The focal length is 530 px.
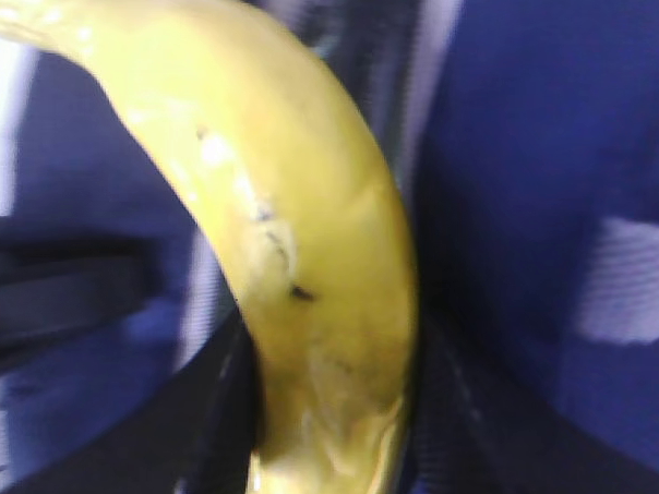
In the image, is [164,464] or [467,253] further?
[467,253]

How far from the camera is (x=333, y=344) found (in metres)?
0.10

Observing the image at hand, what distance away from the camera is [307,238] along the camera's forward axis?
0.09 metres

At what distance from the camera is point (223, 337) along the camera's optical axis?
0.329 feet

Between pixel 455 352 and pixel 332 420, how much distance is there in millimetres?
26

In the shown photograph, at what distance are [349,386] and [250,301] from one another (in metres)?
0.02

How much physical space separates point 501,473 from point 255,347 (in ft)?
0.17

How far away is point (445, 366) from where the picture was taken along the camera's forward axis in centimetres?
9.0

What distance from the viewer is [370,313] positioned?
0.09 m

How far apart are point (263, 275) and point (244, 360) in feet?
0.05

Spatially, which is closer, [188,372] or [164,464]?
[164,464]

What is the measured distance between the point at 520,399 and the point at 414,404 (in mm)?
31

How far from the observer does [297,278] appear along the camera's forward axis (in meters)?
0.09

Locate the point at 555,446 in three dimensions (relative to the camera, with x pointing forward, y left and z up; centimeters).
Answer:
(6.8, -2.8, -2.5)

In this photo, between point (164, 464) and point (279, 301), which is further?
point (279, 301)

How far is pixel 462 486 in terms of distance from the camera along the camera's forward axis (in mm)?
79

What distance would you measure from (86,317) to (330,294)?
94 mm

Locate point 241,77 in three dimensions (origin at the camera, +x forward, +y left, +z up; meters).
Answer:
(0.085, 0.014, 0.027)

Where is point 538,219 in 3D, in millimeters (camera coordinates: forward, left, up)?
(103, -40, 5)

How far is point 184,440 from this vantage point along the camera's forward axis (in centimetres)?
7.1

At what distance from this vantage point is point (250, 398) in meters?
0.10
